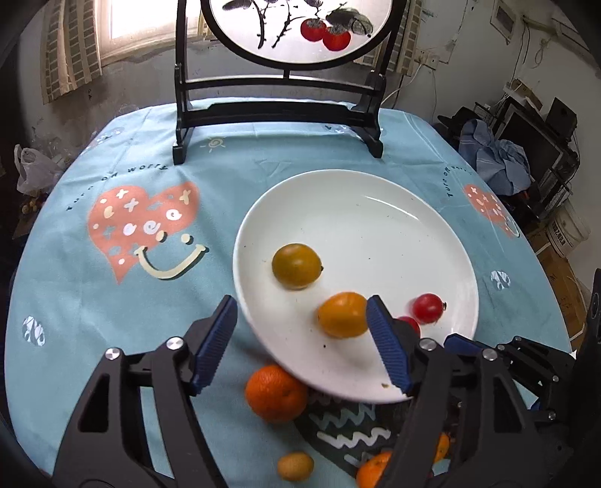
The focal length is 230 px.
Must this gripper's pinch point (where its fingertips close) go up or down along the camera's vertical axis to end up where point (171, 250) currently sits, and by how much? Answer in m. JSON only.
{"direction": "up", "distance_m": 0.022}

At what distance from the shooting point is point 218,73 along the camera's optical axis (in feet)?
2.360

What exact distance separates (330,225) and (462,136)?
1.066 m

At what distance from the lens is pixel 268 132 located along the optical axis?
1.236 feet

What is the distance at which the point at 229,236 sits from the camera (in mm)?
229

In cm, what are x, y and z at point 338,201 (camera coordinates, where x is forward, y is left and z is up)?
(27.4, -4.5, 4.4)

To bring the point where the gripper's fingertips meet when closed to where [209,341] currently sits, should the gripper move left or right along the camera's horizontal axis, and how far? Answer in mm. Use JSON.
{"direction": "left", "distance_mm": 36}

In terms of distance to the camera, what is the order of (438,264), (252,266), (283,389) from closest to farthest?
1. (283,389)
2. (252,266)
3. (438,264)

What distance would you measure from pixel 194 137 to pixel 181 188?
0.148 meters

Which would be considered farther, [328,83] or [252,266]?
[328,83]

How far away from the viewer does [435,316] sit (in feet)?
0.583

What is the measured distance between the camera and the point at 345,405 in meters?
0.144

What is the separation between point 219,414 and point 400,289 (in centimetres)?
20.3

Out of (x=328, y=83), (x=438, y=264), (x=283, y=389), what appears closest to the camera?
(x=283, y=389)

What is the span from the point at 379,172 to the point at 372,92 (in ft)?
0.526

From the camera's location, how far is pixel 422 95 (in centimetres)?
93.0

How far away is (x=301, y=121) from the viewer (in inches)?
14.81

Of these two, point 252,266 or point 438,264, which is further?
point 438,264

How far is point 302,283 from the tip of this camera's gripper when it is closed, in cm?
6.0

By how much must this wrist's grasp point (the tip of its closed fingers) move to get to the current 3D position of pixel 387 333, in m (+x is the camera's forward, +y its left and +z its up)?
(-0.043, -0.037, -0.006)

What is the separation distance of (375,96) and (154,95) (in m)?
0.898

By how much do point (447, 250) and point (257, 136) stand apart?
0.339m

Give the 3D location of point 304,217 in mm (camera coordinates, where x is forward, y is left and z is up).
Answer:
(252, -4, 22)

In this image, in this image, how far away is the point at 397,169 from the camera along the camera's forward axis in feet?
1.210

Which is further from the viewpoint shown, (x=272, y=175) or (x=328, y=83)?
(x=328, y=83)

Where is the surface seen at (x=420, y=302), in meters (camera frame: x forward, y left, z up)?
(0.186, -0.110, -0.060)

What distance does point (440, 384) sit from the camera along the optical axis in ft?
0.171
